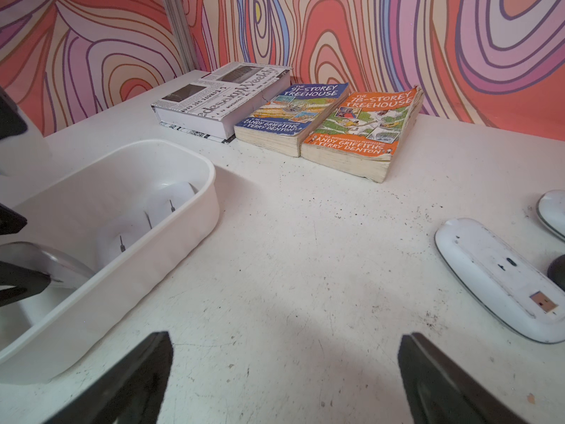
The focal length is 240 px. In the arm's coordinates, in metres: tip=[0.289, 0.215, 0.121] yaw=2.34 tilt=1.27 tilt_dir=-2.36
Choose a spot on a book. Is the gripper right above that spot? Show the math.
Book: pixel (278, 125)
Spot straight below the gripper: (297, 404)
Error right in the image ≈ -0.025 m
Error up in the image ≈ 0.336 m
Image right, in the arm's axes = (cos(yaw), sin(yaw)) = (cos(2.34), sin(2.34)) = (-0.696, 0.718)
Image up, in the arm's axes = (-sin(yaw), cos(yaw)) = (-0.718, -0.696)
Move = error right × image right + error up × image up = -0.025 × (-0.696, 0.718) + 0.336 × (-0.718, -0.696) = (-0.224, -0.252) m
Goal = tip + move = (0.289, 0.215) + (-0.224, -0.252) = (0.065, -0.037) m
Length of the move = √((-0.224)² + (-0.252)²) = 0.337 m
Lined up (within 0.02 m)? 0.337 ≥ 0.02, so no
